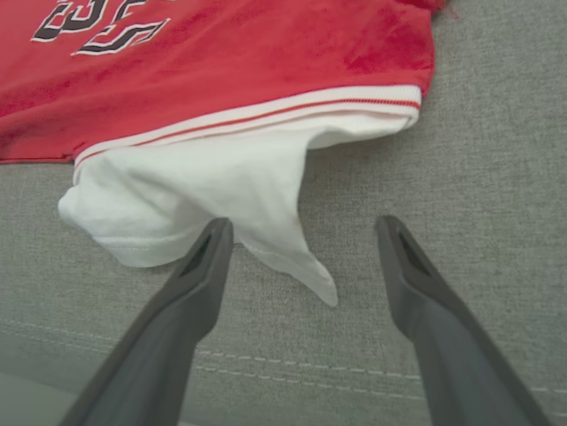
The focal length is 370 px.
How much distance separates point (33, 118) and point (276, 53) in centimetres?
15.5

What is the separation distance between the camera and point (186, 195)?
14.0 centimetres

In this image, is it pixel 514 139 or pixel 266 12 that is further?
pixel 266 12

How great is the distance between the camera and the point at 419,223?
0.13 meters

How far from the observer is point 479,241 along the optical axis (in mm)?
124

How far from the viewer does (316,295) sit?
5.55 inches

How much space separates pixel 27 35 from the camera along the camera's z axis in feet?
0.87

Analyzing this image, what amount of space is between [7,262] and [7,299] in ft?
0.07

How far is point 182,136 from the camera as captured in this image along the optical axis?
16.0cm

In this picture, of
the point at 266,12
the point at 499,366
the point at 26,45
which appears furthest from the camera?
the point at 26,45

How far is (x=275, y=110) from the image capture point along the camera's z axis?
0.15 meters

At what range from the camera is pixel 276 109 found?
0.485 ft

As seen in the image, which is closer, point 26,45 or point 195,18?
point 195,18

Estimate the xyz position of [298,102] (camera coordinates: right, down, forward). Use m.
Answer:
(0.006, -0.044, 0.145)

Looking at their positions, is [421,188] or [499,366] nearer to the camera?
[499,366]

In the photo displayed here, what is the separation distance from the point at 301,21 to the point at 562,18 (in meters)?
0.10

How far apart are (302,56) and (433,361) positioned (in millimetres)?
133

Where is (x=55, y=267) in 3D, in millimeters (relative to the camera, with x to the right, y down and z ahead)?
(-122, 29, 199)

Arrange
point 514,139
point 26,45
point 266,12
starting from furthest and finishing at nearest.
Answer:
point 26,45, point 266,12, point 514,139

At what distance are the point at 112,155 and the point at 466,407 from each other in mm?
153

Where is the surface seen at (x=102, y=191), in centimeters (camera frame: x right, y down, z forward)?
(-8.0, -0.9, 16.3)

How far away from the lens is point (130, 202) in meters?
0.16
